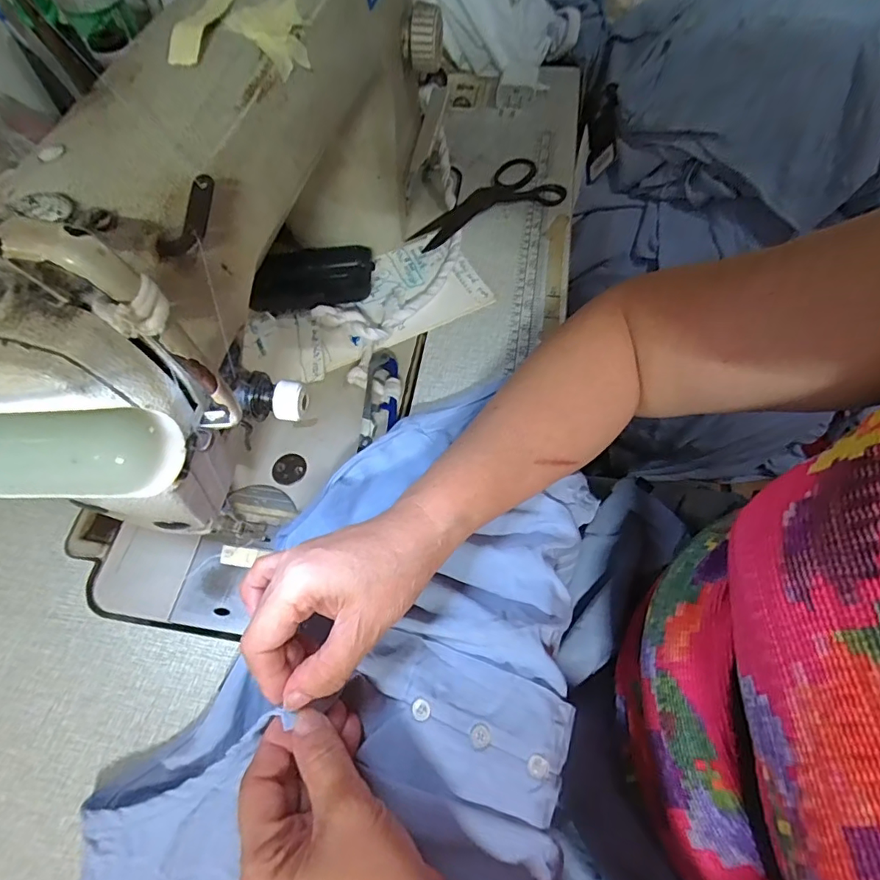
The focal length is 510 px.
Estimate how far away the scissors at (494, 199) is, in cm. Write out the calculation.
Edge pixels: (409, 240), (562, 185)
True size across the view ≈ 15.9 cm
Size in the image = √((562 - 409)² + (240 - 185)²) = 163 px
Distance = focal length × true size / size in the image = 510 × 15.9 / 163 = 49.7 cm
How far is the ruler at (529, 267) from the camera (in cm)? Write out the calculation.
Edge pixels: (547, 132), (520, 363)
True size across the view ≈ 22.1 cm
Size in the image = √((547 - 520)² + (363 - 132)²) = 233 px
Distance = focal length × true size / size in the image = 510 × 22.1 / 233 = 48.4 cm
